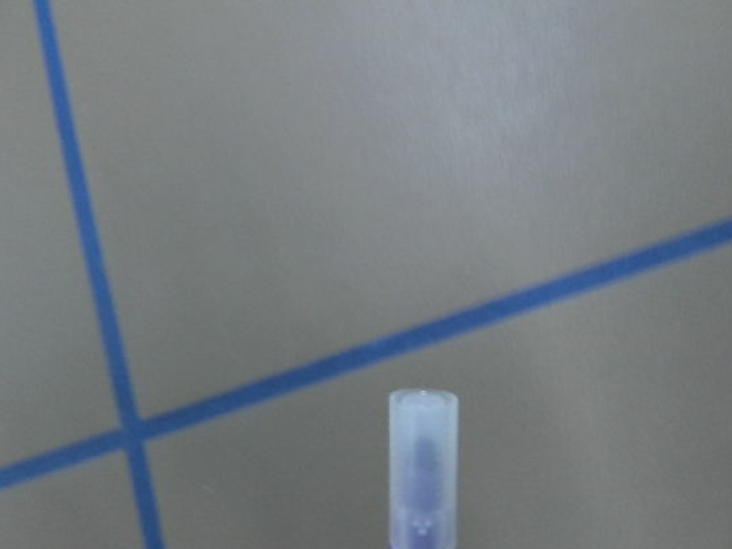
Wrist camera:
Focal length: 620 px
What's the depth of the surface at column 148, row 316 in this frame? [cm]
Its depth is about 29.8 centimetres.
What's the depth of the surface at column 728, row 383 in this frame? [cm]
Its depth is about 24.9 centimetres.
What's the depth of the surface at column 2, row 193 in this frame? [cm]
Its depth is about 32.7 centimetres.
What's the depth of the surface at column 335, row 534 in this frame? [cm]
Its depth is about 26.2 centimetres.
